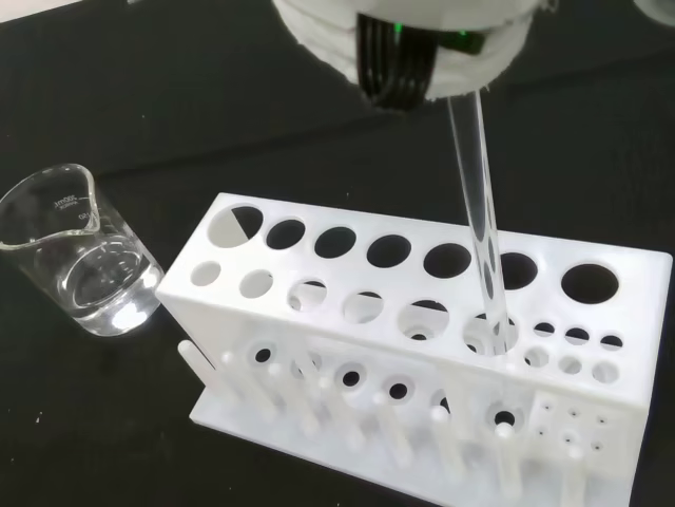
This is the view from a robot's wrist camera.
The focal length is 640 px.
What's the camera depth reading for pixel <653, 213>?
38.6 cm.
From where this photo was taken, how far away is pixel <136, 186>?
52.8 cm.
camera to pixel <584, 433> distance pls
30.1 cm.
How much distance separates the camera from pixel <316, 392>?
33.8 cm.
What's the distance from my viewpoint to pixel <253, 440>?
35.7 cm.
